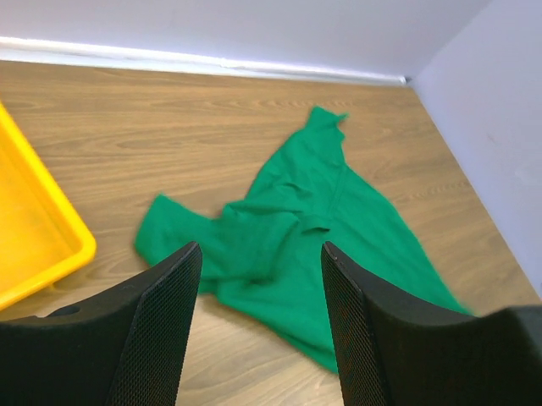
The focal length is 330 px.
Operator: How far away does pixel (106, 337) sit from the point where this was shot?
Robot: Approx. 6.5 cm
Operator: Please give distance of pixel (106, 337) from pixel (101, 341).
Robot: Approx. 0.2 cm
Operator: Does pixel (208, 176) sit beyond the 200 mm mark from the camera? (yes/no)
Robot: Yes
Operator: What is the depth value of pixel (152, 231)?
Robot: Approx. 40.5 cm
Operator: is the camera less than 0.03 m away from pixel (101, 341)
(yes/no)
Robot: No
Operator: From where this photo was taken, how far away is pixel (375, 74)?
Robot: Approx. 83.2 cm
